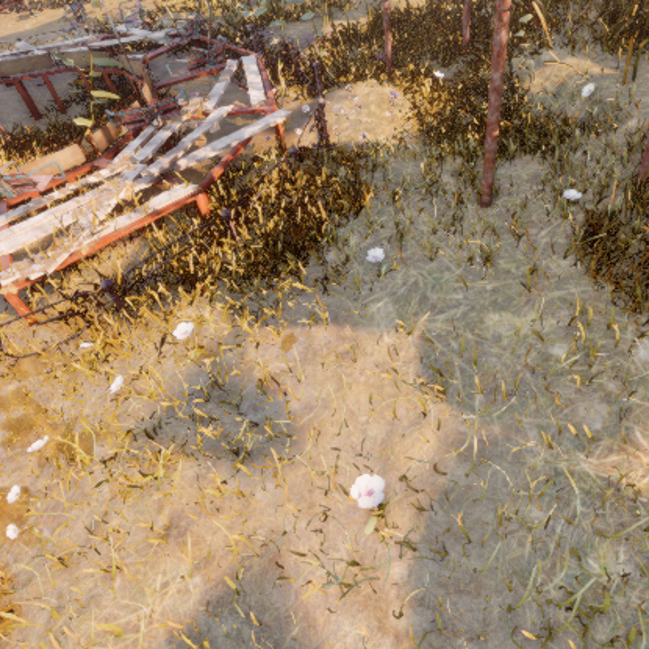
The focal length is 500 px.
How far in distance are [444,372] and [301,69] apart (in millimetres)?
11183

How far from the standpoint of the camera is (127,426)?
6.08m

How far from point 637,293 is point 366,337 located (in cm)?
308

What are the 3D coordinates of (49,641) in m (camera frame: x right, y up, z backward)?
(-2.37, -2.76, -4.52)

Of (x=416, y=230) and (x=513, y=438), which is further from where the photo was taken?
(x=416, y=230)

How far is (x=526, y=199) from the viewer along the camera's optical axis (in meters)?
6.73

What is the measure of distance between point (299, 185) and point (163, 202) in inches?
87.6

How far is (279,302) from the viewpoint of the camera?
6719 mm

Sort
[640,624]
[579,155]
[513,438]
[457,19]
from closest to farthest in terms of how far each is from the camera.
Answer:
[640,624] → [513,438] → [579,155] → [457,19]

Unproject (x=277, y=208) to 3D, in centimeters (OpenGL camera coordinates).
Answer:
(-70, 180, -796)

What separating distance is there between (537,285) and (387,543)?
3486mm

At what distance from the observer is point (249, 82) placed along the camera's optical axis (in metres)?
11.4

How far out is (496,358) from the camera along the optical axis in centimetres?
540

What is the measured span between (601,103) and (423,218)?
484 centimetres

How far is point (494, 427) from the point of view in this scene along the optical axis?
4.95 meters

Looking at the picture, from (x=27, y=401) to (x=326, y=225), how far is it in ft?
15.4

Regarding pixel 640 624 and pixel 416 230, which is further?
pixel 416 230

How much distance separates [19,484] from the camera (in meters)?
6.07

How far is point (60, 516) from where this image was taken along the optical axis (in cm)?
551

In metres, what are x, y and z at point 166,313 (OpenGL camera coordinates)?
(-2.15, 0.14, -7.17)

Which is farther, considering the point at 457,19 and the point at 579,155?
the point at 457,19

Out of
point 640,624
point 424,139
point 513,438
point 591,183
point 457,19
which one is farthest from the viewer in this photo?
point 457,19

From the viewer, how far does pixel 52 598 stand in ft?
15.9
